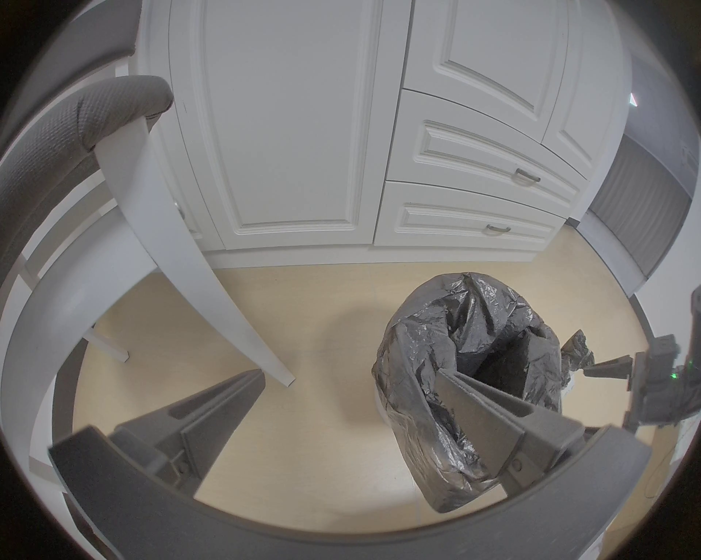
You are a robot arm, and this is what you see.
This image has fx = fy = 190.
Operator: From this vantage point, how far off is point (191,186)? (in centimeters) A rough figure will do. Number only.
Robot: 31
Operator: How much distance separates the camera from point (485,163)? (in centimeters) A rough figure will do. Number only.
Robot: 33
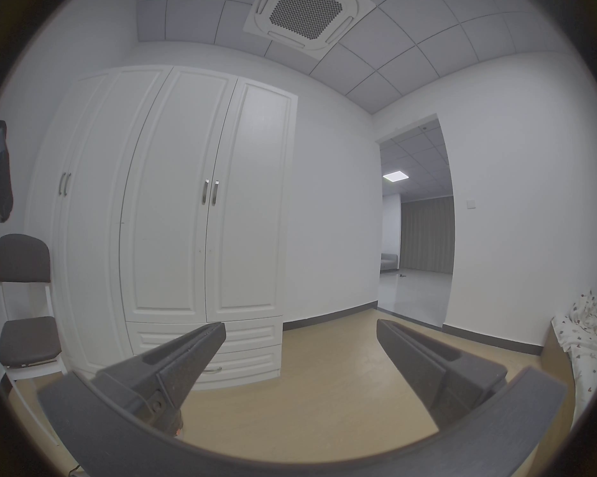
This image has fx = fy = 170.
Operator: From this vantage point, how far off is point (379,299)? (in centimeters) A rough figure will do. Number only.
Robot: 246
Operator: How much distance separates the camera from point (227,311)? (in centimeters) A rough figure will do. Number only.
Robot: 71
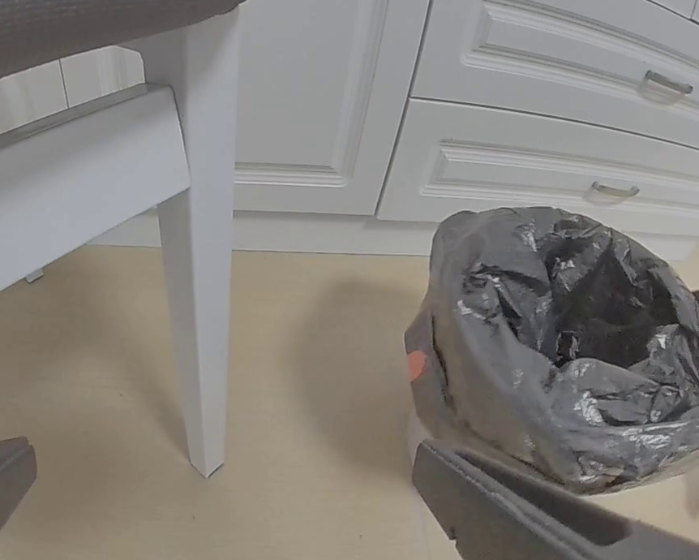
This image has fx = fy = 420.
Operator: From this vantage point, how far off is point (365,40)? (in centimeters) A rough figure will do. Number only.
Robot: 41
Operator: How much distance separates the camera from point (556,152)? (in centimeters) A rough figure will do. Number only.
Robot: 58
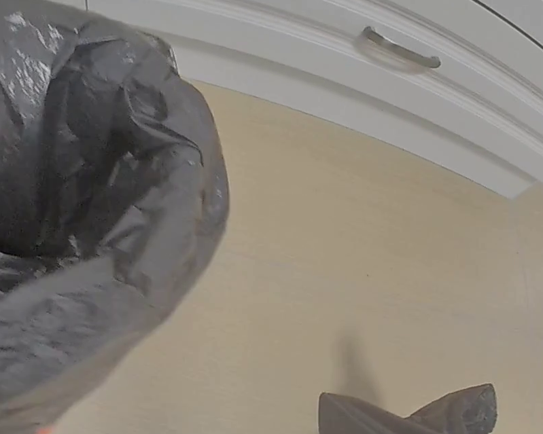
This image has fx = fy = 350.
Operator: From this vantage point, how far off is point (37,5)? (in centimeters) A rough figure will do. Number only.
Robot: 15
Operator: How much distance separates the camera from point (432,232)? (in centimeters) A rough figure will do. Number only.
Robot: 55
